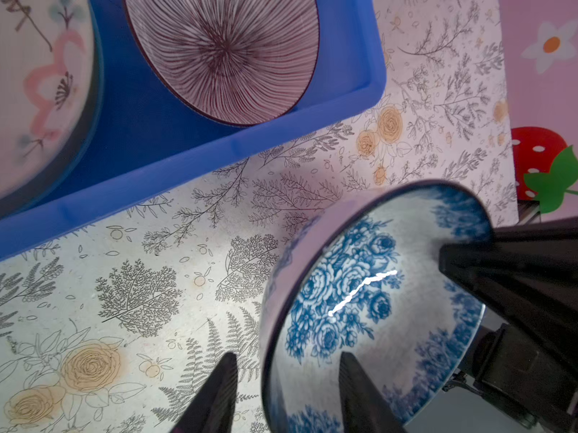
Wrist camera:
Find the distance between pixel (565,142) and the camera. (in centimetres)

From where the picture was taken, pixel (565,142) is about 39.5 cm away.

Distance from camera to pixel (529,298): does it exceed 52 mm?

yes

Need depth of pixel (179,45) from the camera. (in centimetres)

Measured from the camera, pixel (179,45) is 16.9 cm away.

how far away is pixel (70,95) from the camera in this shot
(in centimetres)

Pixel (70,95) is at a depth of 13.5 cm.

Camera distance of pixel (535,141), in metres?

Measured from the camera, pixel (535,141) is 0.426 m away.

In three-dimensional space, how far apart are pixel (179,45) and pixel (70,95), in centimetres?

The distance from pixel (179,45) to pixel (70,95) is 7.2 cm.

